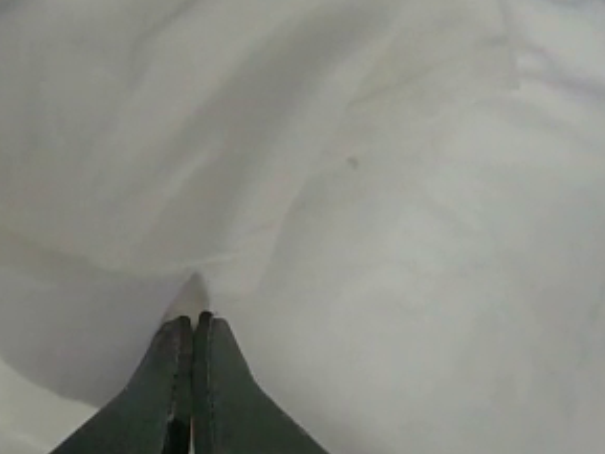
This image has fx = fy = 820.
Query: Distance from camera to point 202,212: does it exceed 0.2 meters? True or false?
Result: true
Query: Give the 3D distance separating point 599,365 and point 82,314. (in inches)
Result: 12.4 inches
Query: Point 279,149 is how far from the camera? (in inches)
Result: 13.2 inches
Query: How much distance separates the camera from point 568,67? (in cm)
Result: 39.2 centimeters
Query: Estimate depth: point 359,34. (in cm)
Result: 34.2 centimeters
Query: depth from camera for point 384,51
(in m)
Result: 0.349 meters
